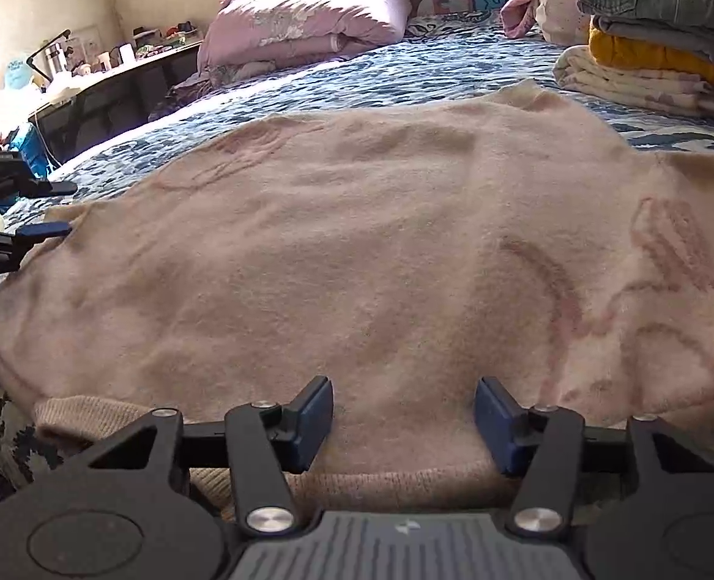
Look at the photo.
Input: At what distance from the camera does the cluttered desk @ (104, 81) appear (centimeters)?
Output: The distance between the lens and the cluttered desk @ (104, 81) is 132.9 cm.
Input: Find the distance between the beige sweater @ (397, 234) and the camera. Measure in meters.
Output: In this image, the depth of the beige sweater @ (397, 234) is roughly 0.241 m.
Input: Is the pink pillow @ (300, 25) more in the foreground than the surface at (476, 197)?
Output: No
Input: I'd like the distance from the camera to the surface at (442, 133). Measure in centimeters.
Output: The depth of the surface at (442, 133) is 34.9 cm.
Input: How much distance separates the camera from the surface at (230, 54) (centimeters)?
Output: The camera sees the surface at (230, 54) at a depth of 132.8 cm.
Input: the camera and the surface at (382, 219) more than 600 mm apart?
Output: No
